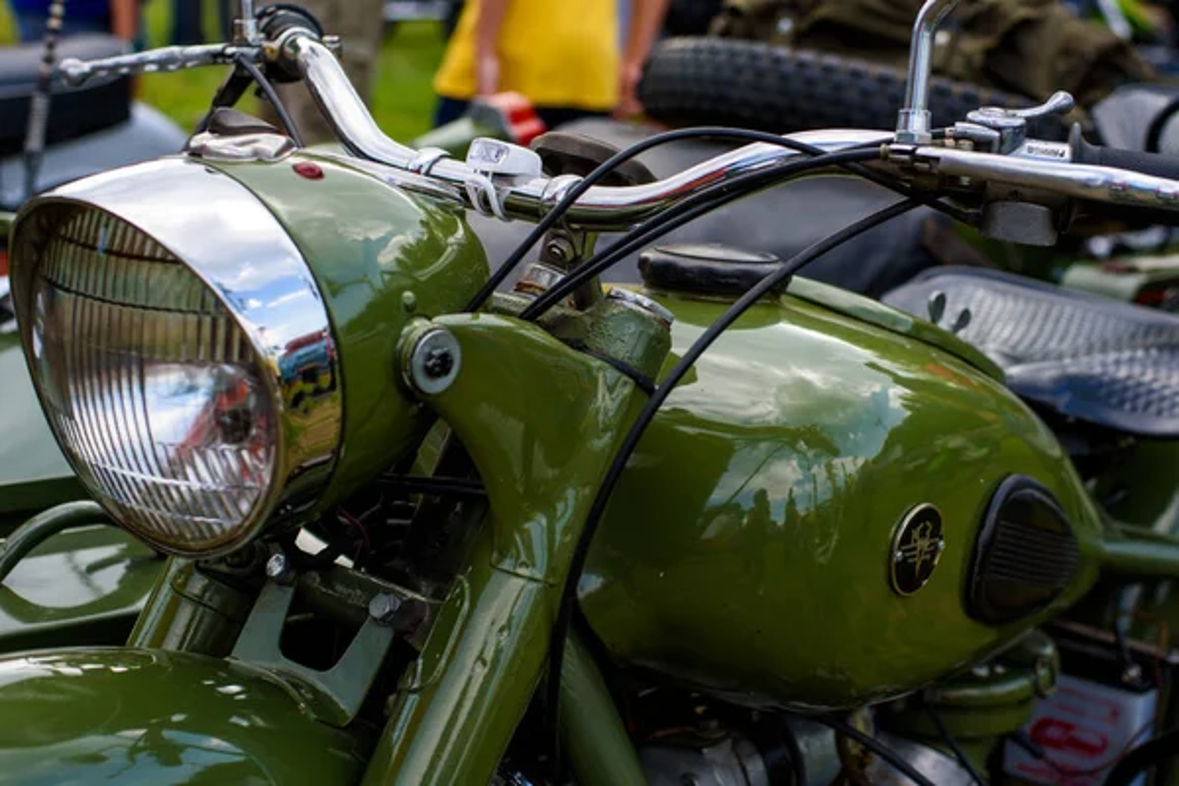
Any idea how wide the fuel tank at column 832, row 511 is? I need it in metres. Around 0.290 m, I'd say.
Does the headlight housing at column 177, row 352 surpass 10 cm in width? Yes.
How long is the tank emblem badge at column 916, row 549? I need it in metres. I'd guess 0.063 m.
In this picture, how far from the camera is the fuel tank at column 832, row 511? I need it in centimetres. 158.4 cm.
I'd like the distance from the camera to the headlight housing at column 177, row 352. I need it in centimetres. It's roughly 133.9 cm from the lens.
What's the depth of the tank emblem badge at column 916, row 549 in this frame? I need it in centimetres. It's about 162.6 cm away.
